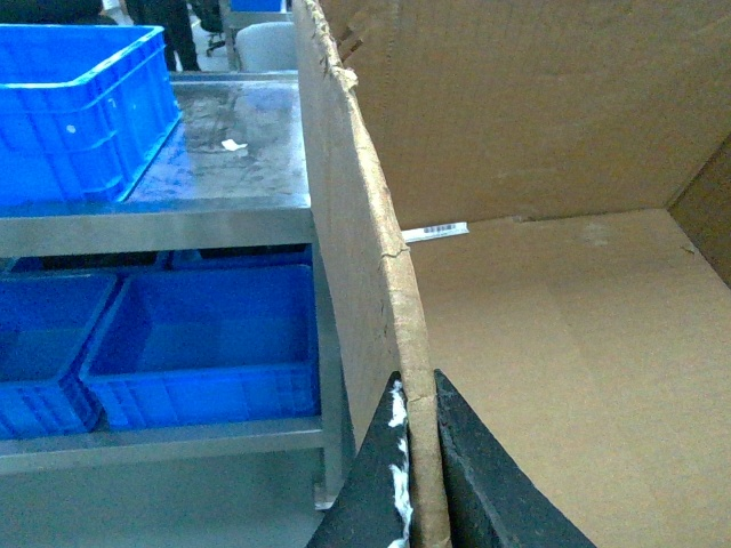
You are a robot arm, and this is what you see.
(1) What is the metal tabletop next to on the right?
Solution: a cardboard box
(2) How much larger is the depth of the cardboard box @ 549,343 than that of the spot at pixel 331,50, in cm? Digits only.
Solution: 16.1
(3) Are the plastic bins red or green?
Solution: Blue
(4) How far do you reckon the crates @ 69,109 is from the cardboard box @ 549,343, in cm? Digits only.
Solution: 61.1
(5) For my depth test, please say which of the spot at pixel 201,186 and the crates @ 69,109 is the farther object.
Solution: spot at pixel 201,186
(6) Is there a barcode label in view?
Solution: Yes, there is a white label with a barcode.
